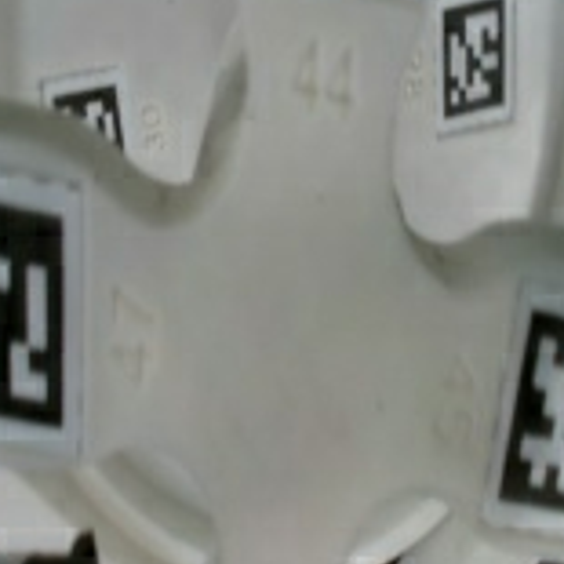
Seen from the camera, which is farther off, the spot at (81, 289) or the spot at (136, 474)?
the spot at (136, 474)
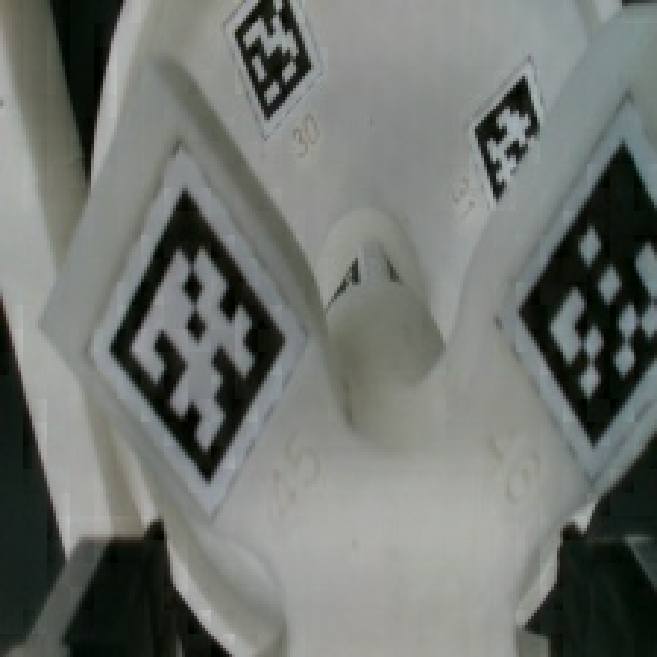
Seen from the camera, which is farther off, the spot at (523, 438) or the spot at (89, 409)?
the spot at (89, 409)
